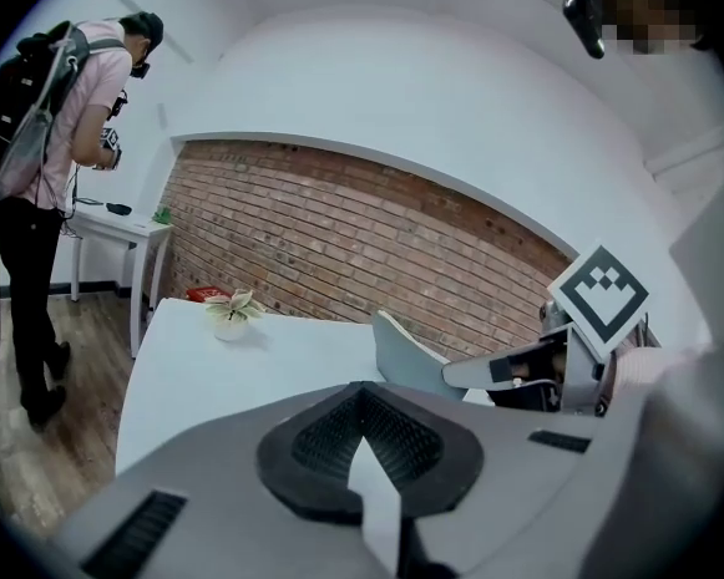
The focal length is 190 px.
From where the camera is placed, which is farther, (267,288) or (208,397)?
(267,288)

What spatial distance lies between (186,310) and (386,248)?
2.448ft

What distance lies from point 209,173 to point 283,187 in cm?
67.0

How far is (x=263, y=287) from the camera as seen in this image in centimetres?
91.1

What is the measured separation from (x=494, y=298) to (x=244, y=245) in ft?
4.26

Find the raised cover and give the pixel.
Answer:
[401,351]

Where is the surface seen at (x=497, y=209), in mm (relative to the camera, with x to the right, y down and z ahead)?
(610, -354, 703)

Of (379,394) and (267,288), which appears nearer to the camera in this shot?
(379,394)

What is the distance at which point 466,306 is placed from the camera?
800mm

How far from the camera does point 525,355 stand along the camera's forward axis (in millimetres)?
116

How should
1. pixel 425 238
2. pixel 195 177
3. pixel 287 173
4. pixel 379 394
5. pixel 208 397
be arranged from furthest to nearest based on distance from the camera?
pixel 195 177 > pixel 287 173 > pixel 425 238 > pixel 208 397 > pixel 379 394

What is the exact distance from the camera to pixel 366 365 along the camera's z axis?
1.308ft

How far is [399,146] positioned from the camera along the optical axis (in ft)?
2.18

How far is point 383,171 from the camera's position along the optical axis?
2.672 ft

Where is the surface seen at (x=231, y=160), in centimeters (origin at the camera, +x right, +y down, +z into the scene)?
(-84.3, -83.9, 91.5)

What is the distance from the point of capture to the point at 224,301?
0.829 ft

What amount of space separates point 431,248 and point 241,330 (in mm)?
782

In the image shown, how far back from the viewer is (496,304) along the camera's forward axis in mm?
782
